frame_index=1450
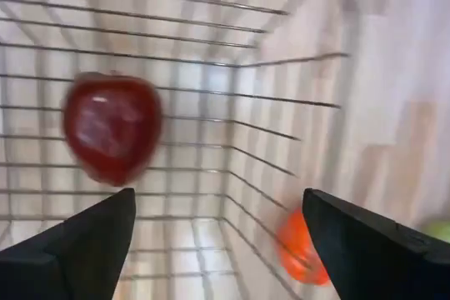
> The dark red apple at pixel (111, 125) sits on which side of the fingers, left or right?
Left.
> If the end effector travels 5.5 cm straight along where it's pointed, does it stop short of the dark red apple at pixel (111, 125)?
Yes.
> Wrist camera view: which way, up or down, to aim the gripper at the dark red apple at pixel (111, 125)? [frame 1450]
Up.
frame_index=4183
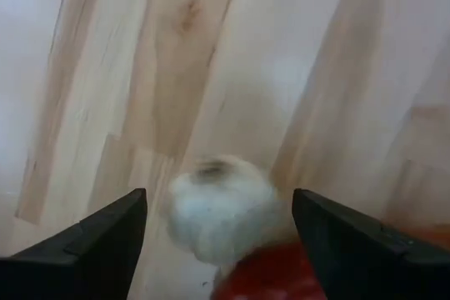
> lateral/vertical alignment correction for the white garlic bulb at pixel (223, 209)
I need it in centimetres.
Right by 0.3 cm, down by 1.4 cm.
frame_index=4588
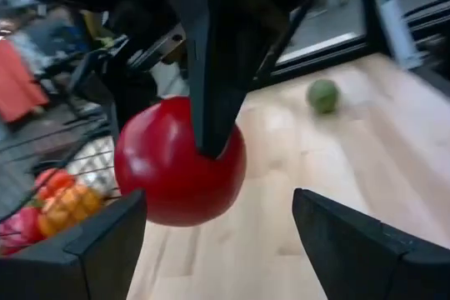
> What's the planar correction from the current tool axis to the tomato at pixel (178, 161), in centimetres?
Left by 1.8 cm, up by 1.2 cm.
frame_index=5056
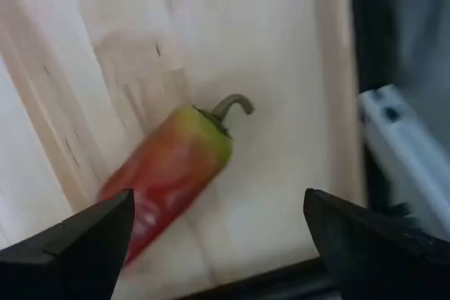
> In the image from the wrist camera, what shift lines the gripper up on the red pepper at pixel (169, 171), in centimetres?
Left by 2.3 cm, up by 0.3 cm.
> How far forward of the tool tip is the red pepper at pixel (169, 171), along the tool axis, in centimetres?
Roughly 2.2 cm.
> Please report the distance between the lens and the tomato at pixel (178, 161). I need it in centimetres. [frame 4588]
Roughly 11.7 cm.
